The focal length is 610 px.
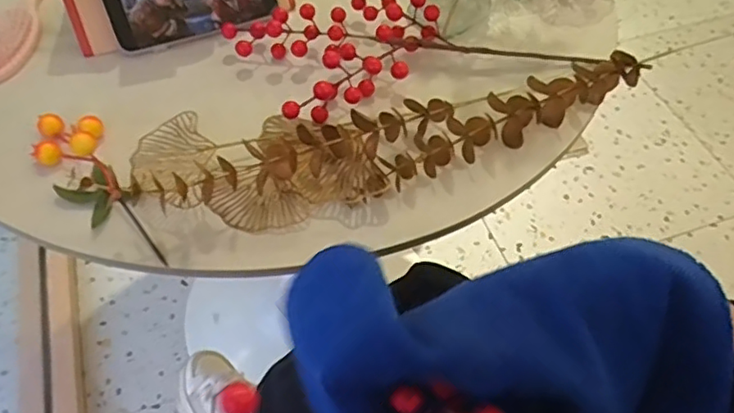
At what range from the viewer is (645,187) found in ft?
4.426

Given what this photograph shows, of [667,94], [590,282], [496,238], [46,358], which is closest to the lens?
[590,282]

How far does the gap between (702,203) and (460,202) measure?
110.1 cm

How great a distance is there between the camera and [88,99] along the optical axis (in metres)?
0.515

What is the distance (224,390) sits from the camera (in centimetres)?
79.9

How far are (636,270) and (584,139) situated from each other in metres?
1.185

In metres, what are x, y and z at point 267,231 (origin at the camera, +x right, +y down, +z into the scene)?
(-0.071, 0.018, 0.437)

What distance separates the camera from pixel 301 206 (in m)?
0.443

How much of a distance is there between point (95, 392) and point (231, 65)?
78.0 cm

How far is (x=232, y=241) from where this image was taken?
1.433 ft

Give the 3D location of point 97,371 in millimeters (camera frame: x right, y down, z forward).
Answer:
(-482, 296, 1100)

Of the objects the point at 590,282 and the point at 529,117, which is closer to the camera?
the point at 590,282

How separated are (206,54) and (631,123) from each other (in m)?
1.160

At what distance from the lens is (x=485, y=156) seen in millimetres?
478

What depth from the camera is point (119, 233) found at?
434mm

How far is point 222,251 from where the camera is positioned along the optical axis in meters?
0.433

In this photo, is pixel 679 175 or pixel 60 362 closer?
pixel 60 362

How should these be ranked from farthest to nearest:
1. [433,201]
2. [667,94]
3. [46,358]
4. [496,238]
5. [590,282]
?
[667,94] > [496,238] > [46,358] > [433,201] > [590,282]

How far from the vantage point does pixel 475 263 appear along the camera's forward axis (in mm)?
1257

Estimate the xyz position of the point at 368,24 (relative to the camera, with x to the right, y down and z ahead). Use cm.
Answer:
(0.1, -17.0, 57.4)

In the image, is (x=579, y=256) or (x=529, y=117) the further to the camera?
(x=529, y=117)

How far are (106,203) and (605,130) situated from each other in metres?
1.250

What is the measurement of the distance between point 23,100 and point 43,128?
0.054 m
